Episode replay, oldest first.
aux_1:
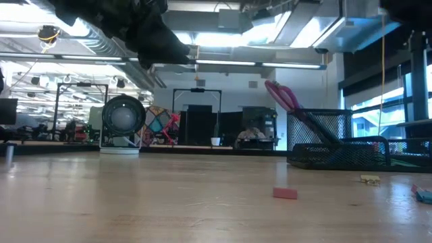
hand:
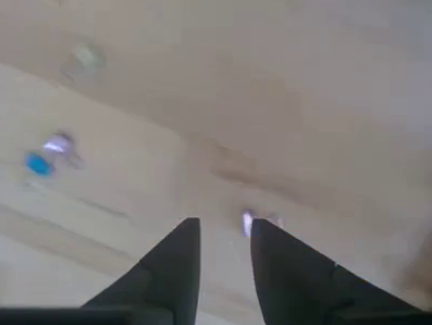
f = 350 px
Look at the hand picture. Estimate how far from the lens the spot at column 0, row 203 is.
About 230 mm from the camera.
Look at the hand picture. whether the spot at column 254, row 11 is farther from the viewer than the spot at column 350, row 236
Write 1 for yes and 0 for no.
0
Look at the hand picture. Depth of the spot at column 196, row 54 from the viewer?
201 mm from the camera.
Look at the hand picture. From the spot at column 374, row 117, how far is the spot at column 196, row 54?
It's about 108 mm.
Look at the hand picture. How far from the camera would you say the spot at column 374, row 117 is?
Roughly 207 mm from the viewpoint.
